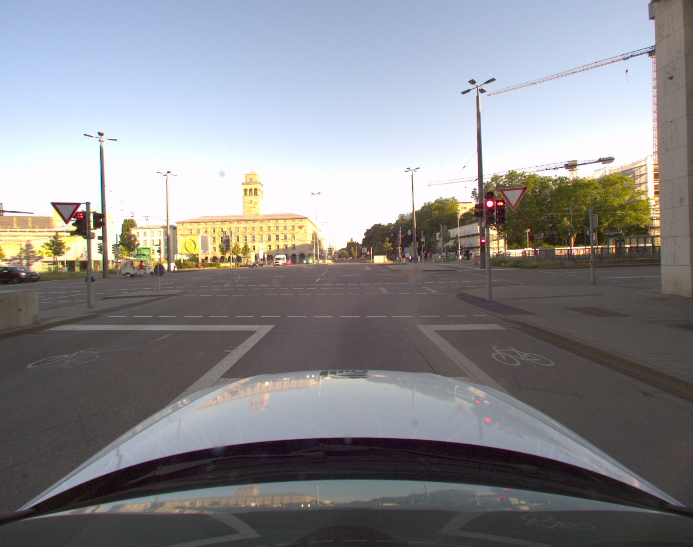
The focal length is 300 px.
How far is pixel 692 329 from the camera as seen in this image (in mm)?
6116

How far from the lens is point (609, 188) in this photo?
64.2 meters

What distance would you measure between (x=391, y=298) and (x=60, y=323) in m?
9.30

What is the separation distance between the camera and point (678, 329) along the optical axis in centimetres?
595

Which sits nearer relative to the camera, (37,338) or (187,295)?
(37,338)

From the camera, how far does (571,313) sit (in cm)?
757

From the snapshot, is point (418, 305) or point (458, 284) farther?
point (458, 284)

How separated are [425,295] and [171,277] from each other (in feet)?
80.0

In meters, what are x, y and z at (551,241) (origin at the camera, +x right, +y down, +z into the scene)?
(53.79, -8.33, 78.92)

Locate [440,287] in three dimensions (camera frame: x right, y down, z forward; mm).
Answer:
(4435, 645, 14287)

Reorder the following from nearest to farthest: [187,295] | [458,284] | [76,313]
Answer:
[76,313], [187,295], [458,284]

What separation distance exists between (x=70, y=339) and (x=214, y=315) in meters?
2.97

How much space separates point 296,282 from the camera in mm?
17981

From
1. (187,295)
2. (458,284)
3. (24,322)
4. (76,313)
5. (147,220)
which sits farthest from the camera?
(147,220)

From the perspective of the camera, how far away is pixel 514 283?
1503cm

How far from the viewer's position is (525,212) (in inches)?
2862

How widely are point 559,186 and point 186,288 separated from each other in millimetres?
83405

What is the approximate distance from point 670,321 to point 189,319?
1117 cm

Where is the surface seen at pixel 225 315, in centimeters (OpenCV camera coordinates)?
(-336, 114, 818)

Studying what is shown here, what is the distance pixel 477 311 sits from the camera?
8480mm

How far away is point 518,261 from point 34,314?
29420 millimetres

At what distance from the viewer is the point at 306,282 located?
17.6 m

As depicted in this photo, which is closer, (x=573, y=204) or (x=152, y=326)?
(x=152, y=326)
